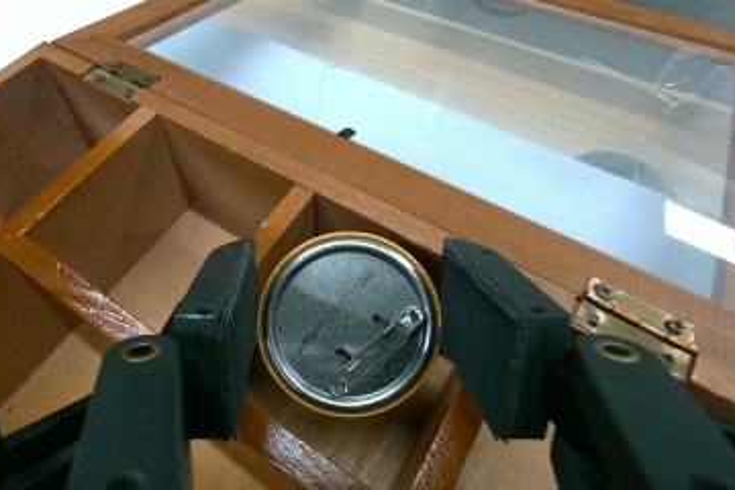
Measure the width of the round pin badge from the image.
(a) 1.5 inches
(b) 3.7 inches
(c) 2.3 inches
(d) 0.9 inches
(a)

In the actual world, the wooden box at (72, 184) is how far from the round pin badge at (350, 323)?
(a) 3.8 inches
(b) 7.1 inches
(a)

